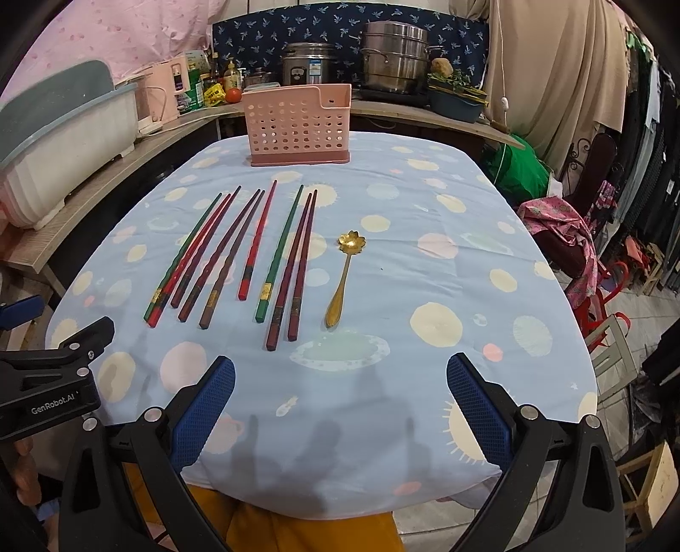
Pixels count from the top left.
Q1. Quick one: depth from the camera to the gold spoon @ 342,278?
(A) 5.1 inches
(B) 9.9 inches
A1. B

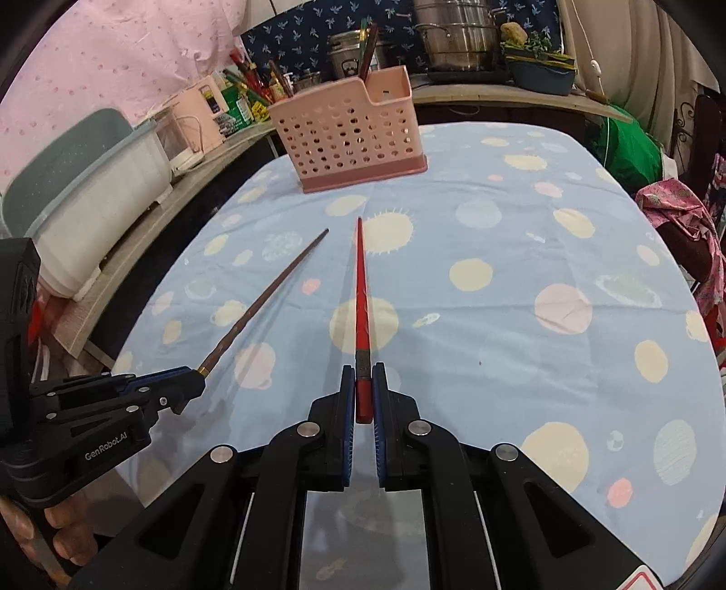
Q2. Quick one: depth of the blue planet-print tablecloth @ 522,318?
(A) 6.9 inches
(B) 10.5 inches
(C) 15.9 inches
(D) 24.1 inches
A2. A

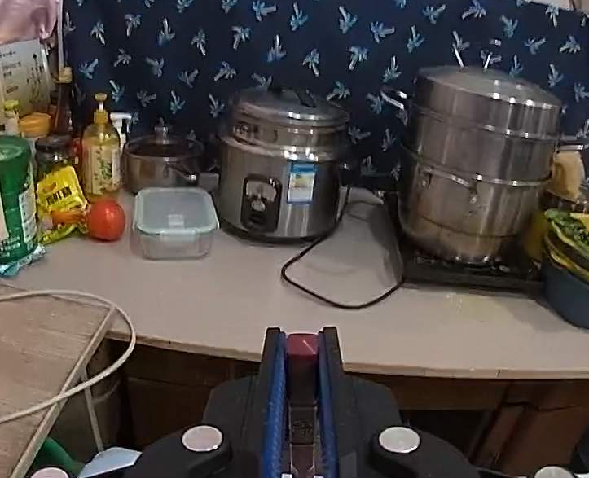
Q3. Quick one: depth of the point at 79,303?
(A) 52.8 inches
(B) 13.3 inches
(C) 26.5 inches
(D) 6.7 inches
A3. C

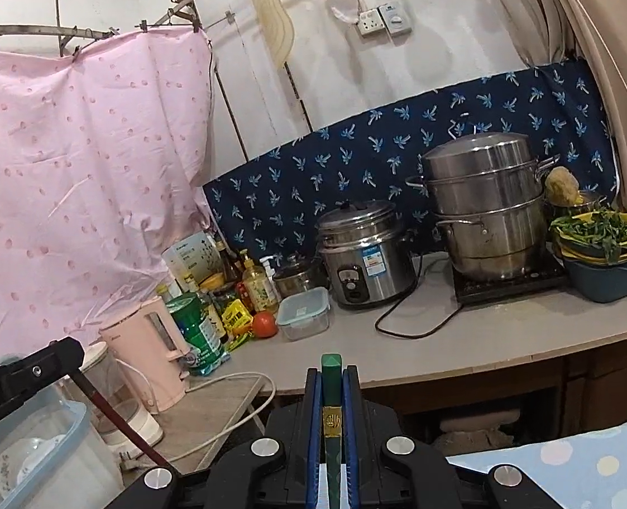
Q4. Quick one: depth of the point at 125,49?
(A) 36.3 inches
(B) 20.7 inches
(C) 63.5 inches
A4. A

